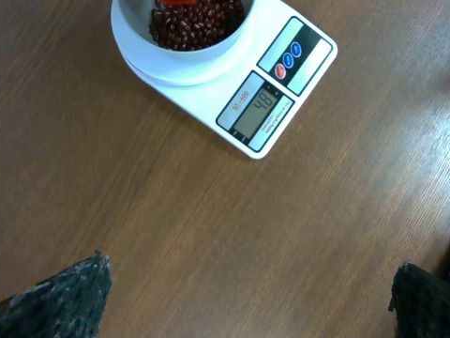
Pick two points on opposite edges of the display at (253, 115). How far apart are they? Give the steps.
Actual size ≈ 5.2 cm
Edge pixels: (241, 133), (270, 93)
Apparent size = √((270 − 241)² + (133 − 93)²) = 49 px
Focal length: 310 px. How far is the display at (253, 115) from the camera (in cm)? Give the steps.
Distance = focal length × actual size / apparent size = 310 × 5.2 / 49 = 32.9 cm
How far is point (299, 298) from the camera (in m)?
0.318
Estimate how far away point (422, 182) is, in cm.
32.9
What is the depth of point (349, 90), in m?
0.337
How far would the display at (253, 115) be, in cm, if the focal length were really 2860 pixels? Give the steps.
Distance = focal length × actual size / apparent size = 2860 × 5.2 / 49 = 303.5 cm
